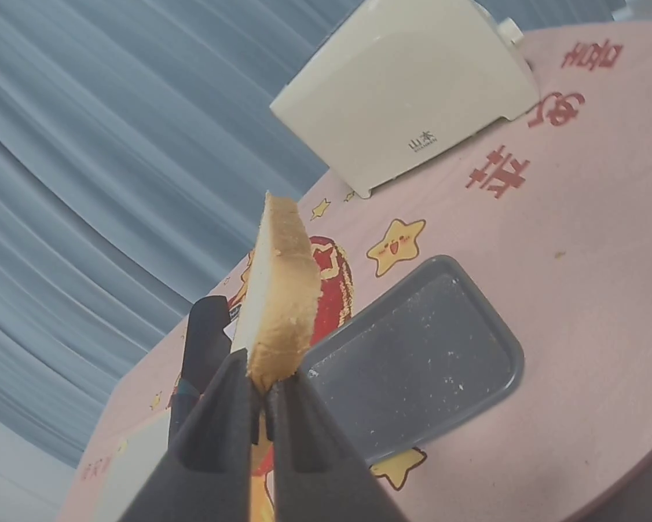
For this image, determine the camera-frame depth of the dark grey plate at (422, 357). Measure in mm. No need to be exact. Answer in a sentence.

The distance from the camera to the dark grey plate at (422, 357) is 187 mm.

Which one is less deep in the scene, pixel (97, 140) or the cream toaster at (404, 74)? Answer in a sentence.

Between pixel (97, 140) and the cream toaster at (404, 74), the one closer to the camera is the cream toaster at (404, 74).

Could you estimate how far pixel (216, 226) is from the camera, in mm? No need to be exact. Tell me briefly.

Pixel (216, 226) lies at roughly 1074 mm from the camera.

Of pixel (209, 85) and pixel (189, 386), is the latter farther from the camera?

nope

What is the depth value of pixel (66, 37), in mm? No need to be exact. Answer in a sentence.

Relative to the camera, pixel (66, 37) sits at a depth of 593 mm.

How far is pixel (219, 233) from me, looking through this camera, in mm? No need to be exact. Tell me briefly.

The depth of pixel (219, 233) is 1092 mm.

